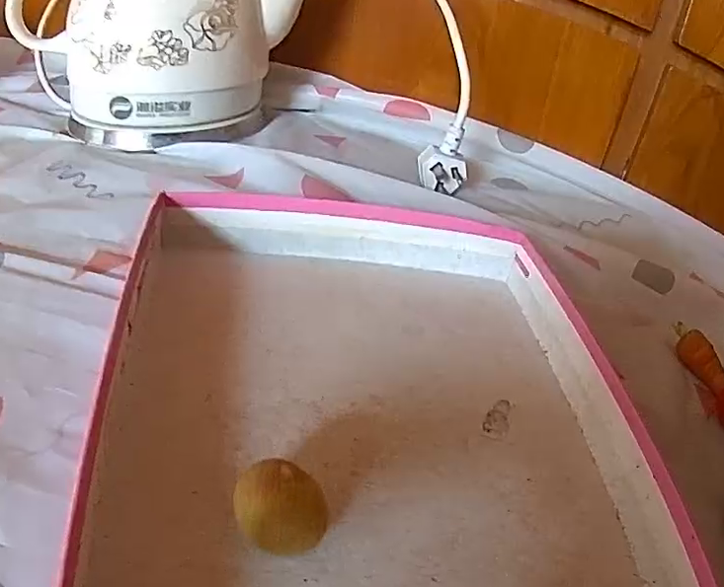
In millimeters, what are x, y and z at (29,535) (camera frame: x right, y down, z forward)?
(-98, 68, 149)

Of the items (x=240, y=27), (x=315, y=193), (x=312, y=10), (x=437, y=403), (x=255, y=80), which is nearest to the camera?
(x=437, y=403)

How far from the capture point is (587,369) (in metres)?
0.241

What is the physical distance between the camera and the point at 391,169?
1.397 feet

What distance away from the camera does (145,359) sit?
216 mm

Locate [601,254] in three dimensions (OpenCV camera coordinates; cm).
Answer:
(15.2, -3.3, 37.0)

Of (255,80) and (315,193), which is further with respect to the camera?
(255,80)

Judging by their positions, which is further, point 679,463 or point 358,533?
point 679,463

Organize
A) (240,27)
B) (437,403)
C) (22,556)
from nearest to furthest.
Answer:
(22,556), (437,403), (240,27)

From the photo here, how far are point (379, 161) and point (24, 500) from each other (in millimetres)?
339

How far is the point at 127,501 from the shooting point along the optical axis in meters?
0.164

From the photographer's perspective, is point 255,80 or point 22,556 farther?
point 255,80

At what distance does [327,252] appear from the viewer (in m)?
0.300

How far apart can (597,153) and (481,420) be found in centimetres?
35.0

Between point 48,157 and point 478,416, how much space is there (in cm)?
32.3

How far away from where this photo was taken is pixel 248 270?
27.8 centimetres

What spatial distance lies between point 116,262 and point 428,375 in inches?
6.05

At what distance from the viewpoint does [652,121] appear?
46.0 centimetres

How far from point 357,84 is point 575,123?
0.185 metres

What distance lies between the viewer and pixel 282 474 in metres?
0.163

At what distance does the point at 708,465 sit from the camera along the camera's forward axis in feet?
0.841

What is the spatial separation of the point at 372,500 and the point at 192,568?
0.062 meters

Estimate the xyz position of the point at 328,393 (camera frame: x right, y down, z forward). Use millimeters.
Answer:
(-12, 37, 222)
